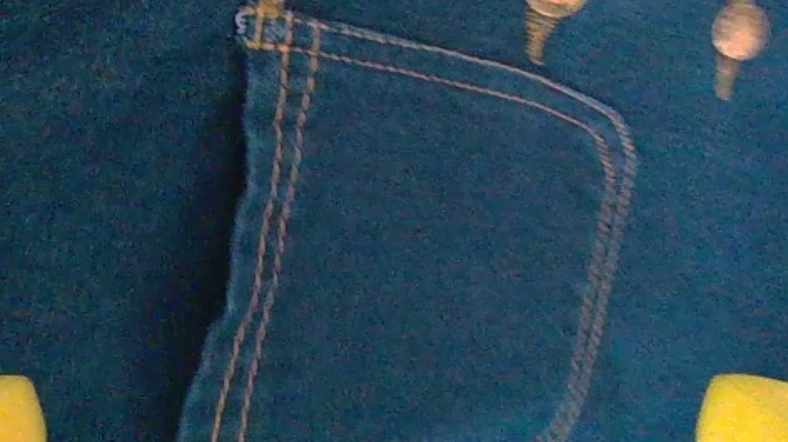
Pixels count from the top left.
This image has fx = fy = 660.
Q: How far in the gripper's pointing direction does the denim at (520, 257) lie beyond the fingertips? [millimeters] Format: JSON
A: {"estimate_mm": 86}
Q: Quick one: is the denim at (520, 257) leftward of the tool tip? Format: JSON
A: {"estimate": false}
